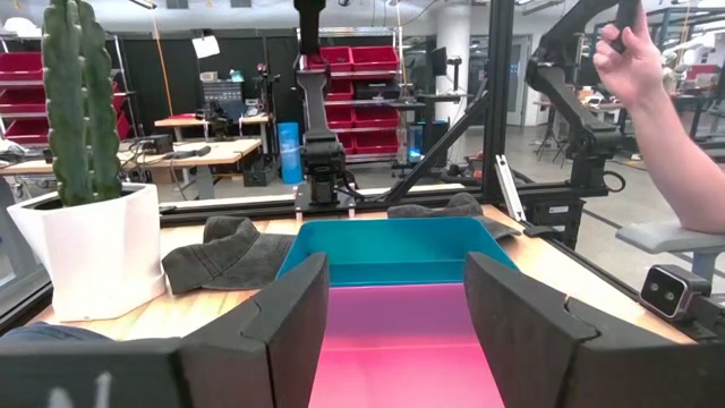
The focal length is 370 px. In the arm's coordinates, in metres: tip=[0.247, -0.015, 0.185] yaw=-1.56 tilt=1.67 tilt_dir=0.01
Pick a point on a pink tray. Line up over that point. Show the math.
Pink tray: pixel (401, 357)
Spot straight below the gripper: below the image
Gap right in the image ≈ 0.018 m
Gap up in the image ≈ 0.208 m
Image right, in the arm's axes = (cos(yaw), sin(yaw)) = (cos(-1.56), sin(-1.56)) = (0.011, -1.000)
Image up, in the arm's axes = (-sin(yaw), cos(yaw)) = (1.000, 0.011)
Move = gap right × image right + gap up × image up = 0.018 × (0.011, -1.000) + 0.208 × (1.000, 0.011) = (0.208, -0.016) m
Target = tip + move = (0.247, -0.015) + (0.208, -0.016) = (0.455, -0.031) m
Length of the move = √(0.208² + (-0.016)²) = 0.209 m
Lined up before the move (within 0.02 m)? 0.209 ≥ 0.02, so no
